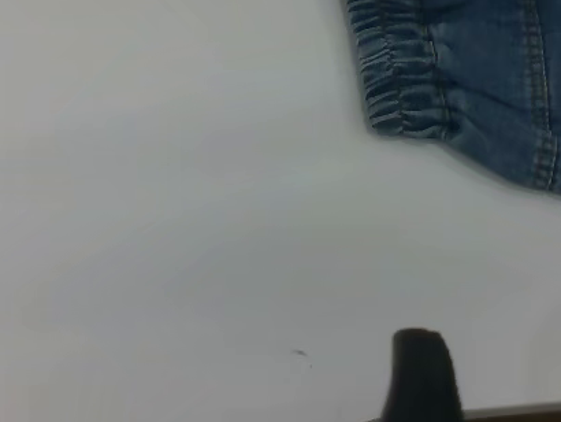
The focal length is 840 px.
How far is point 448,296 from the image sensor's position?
443mm

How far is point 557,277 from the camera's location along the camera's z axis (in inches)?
17.35

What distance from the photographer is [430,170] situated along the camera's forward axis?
463mm

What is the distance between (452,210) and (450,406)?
364mm

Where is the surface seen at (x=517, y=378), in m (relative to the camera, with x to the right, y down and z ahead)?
(0.122, 0.086, 0.429)

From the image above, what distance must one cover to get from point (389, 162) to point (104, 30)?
185mm

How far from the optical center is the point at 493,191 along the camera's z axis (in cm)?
45.7

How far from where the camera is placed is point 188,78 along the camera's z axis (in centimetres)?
48.8

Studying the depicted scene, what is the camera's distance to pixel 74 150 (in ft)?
1.577

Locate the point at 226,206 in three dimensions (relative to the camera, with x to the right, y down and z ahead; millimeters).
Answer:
(-30, -3, 465)

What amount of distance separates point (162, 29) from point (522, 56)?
210 mm

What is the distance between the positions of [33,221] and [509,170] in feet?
0.865

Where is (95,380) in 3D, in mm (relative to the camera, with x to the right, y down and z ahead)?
(-96, 88, 443)

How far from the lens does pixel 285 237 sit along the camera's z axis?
45.8cm

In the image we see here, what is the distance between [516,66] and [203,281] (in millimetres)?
214

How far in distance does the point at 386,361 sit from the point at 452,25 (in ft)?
0.643

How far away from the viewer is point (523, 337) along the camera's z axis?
1.424 ft

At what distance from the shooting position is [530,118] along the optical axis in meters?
0.462
